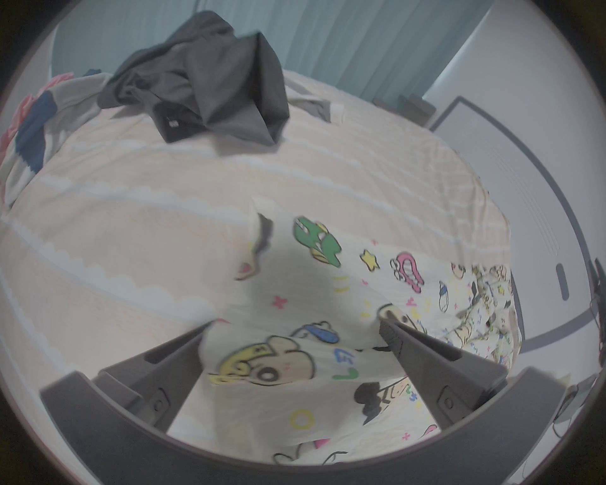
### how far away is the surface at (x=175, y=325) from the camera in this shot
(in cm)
~7.8 centimeters

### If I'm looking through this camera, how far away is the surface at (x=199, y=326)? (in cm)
~8.3 centimeters

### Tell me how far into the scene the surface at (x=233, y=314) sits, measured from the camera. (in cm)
~9.3 centimeters

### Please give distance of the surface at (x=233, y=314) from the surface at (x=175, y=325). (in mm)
~38 millimeters

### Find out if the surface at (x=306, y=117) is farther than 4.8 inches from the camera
yep

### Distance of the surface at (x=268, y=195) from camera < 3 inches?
nope

